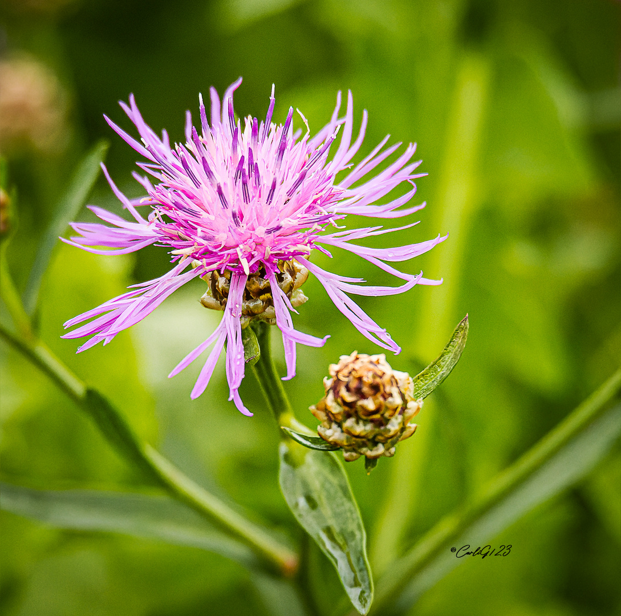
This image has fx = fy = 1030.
### Compute the depth of the green leaf located at column 63, row 219 in camera coordinates.
It's about 14.3 cm away.

### What distance is the flower bud located at column 366, row 406 from the camera at?
I'd say 11.6 cm.

### What's the camera's distance to the point at column 194, row 200?
Depth: 13.0 cm.

